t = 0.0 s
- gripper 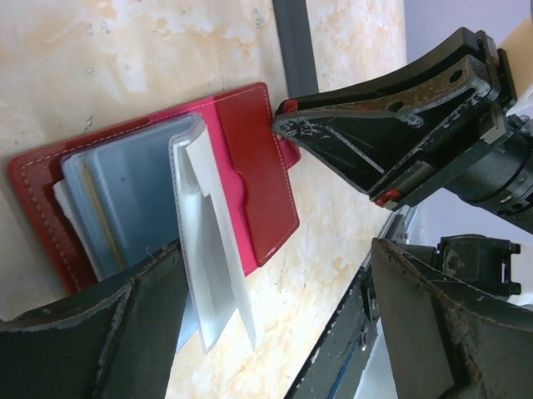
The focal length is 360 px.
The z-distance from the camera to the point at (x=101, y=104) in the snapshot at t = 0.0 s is 14.1 centimeters.
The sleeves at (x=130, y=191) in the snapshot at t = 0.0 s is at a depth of 13.2 centimeters.
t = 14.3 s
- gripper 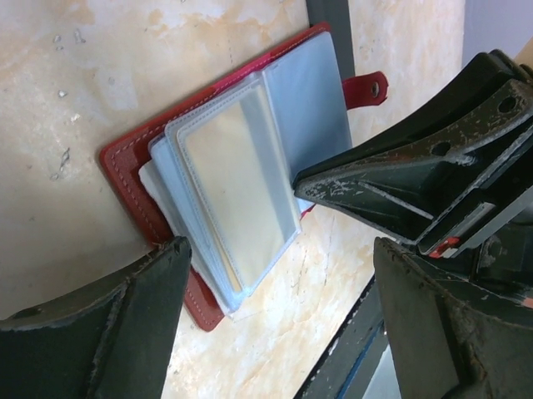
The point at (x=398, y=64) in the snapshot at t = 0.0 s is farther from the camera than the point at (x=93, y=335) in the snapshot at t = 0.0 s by 47.0 centimeters.
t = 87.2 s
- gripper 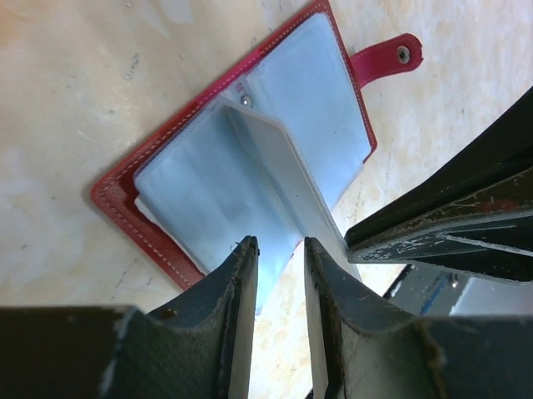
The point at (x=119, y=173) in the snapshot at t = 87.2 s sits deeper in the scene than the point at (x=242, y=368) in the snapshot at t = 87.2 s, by 4.5 centimeters.
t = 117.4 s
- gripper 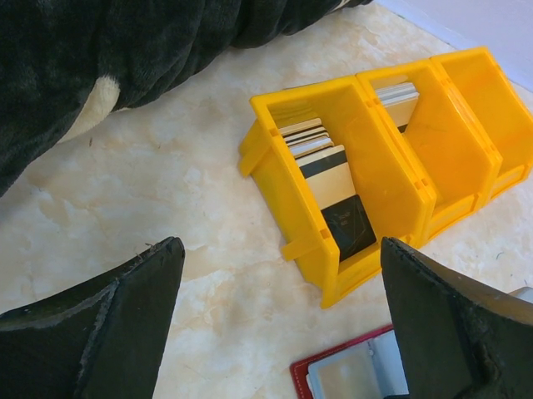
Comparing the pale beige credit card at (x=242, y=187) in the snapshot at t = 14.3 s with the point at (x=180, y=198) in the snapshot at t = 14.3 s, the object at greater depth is the pale beige credit card at (x=242, y=187) in the snapshot at t = 14.3 s.
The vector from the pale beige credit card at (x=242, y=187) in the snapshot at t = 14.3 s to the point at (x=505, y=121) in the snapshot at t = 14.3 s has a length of 12.1 centimeters.
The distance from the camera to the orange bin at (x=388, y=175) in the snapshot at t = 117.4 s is 33.3 centimeters.
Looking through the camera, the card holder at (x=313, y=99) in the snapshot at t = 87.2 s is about 19.8 centimeters away.
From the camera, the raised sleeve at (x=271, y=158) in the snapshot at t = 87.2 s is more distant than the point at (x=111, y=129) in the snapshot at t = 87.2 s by 2.5 centimeters.
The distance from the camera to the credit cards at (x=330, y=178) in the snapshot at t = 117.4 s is 35.3 centimeters.
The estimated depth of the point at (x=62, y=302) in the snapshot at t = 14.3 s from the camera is 8.4 centimeters.
